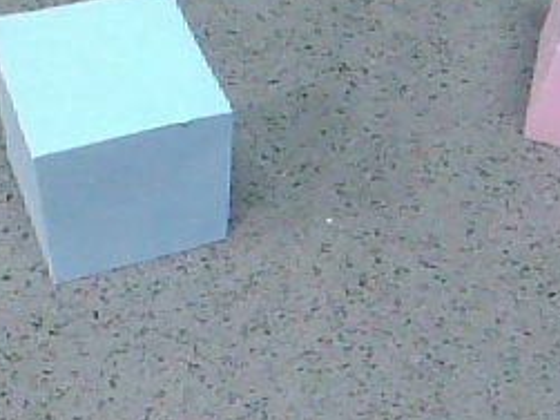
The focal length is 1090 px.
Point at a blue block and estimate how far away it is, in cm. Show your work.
Location: (114, 108)
Edges: (95, 1), (143, 260)
Apparent span = √((143 − 95)² + (260 − 1)²) = 263 px
Real span ≈ 8.3 cm
Depth = focal length × real span ÷ apparent span = 1090 × 8.3 ÷ 263 = 34.4 cm
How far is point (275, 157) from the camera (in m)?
0.393
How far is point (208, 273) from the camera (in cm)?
35.9
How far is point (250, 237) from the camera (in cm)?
37.0
